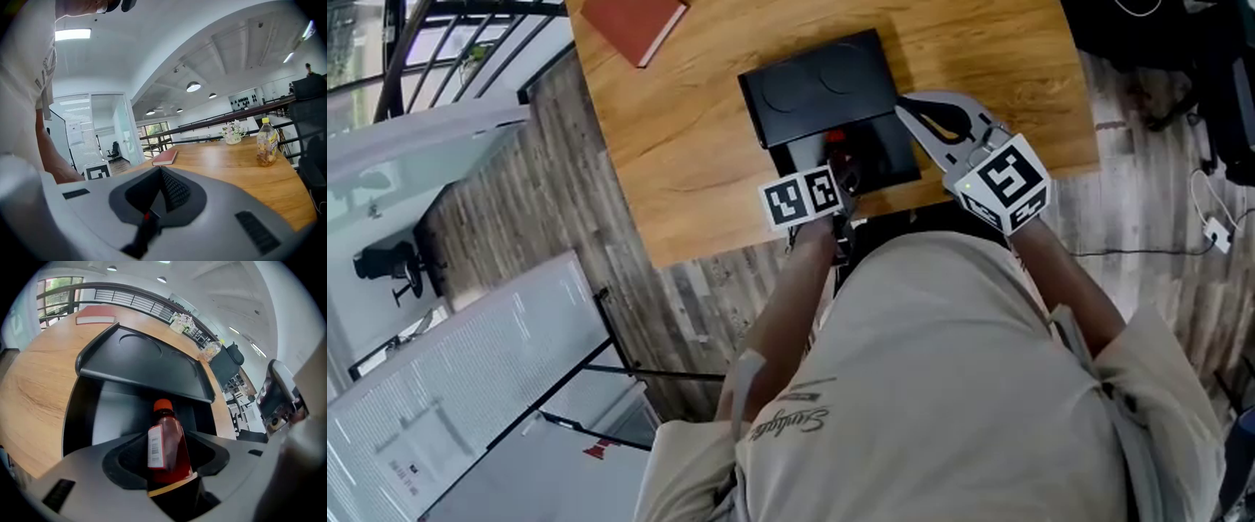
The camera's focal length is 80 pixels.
**Question:** I need to know if the spot at pixel 191,149 is closer than 5 ft to the camera.
**Answer:** yes

**Question:** Identify the one closer to the camera: the spot at pixel 195,93 or the spot at pixel 103,85.
**Answer:** The spot at pixel 195,93 and the spot at pixel 103,85 differ in depth, and the closer of them is the spot at pixel 103,85.

**Question:** quick q: the spot at pixel 153,88 under 8 ft from the cam?
**Answer:** no

